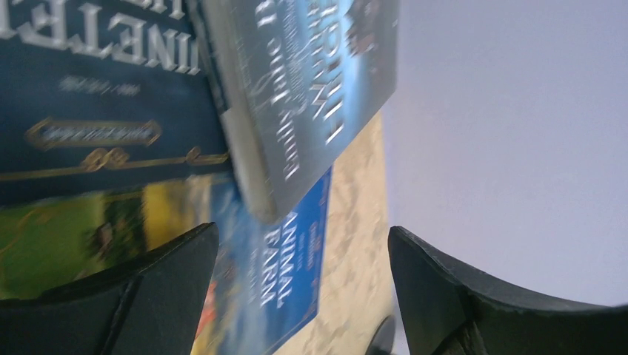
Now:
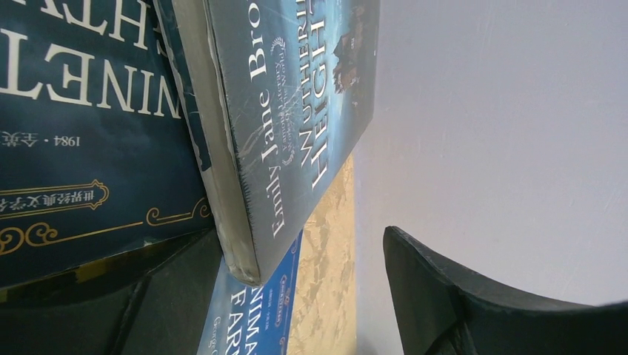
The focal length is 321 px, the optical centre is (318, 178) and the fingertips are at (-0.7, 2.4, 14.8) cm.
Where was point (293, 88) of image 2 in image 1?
[303, 42]
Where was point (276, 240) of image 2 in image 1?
[289, 184]
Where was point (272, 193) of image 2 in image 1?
[283, 138]
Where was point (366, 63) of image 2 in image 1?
[385, 33]
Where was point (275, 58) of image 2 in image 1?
[284, 9]
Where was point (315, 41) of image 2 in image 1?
[330, 2]
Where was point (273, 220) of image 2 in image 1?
[285, 164]
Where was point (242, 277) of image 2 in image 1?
[262, 215]
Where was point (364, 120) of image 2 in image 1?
[386, 89]
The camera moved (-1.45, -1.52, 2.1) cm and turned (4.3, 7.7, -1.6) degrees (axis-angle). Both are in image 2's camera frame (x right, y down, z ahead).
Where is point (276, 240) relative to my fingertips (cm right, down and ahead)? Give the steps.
Match in image 1: (289, 184)
Lens distortion: small
With the camera's turn undone = (289, 184) rotated by (-4.3, -7.7, 1.6) degrees = (244, 207)
Parallax in y = 207 - 240 = -33 px
Pixels from centre = 207 - 178 = 29 px
Depth = (focal length × move down - pixels from centre × move ahead) / parallax = (321 × (-1.52) - 29 × 2.1) / (-33) = (-487.92 - 60.9) / (-33) = -548.82 / (-33) = 16.6 cm
Right of the camera = (x - centre x) × depth / focal length = (276 - 318) × 16.6 / 321 = -2.2 cm
Down from the camera = (y - centre y) × depth / focal length = (240 - 178) × 16.6 / 321 = 3.2 cm
Offset = (right, down, depth) - fingertips = (-2.2, 3.2, 16.6) - (-0.7, 2.4, 14.8) = (-1.5, 0.8, 1.8) cm
Would the fingertips close on that exact spot? no
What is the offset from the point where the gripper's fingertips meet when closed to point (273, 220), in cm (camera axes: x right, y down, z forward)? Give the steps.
Match in image 1: (285, 164)
Lens distortion: small
With the camera's turn undone = (285, 164) rotated by (-4.3, -7.7, 1.6) degrees = (241, 187)
Parallax in y = 187 - 220 = -33 px
Pixels from centre = 187 - 178 = 9 px
Depth = (focal length × move down - pixels from centre × move ahead) / parallax = (321 × (-1.52) - 9 × 2.1) / (-33) = (-487.92 - 18.9) / (-33) = -506.82 / (-33) = 15.4 cm
Right of the camera = (x - centre x) × depth / focal length = (273 - 318) × 15.4 / 321 = -2.2 cm
Down from the camera = (y - centre y) × depth / focal length = (220 - 178) × 15.4 / 321 = 2.0 cm
Offset = (right, down, depth) - fingertips = (-2.2, 2.0, 15.4) - (-0.7, 2.4, 14.8) = (-1.5, -0.4, 0.6) cm
Would the fingertips close on that exact spot? maybe
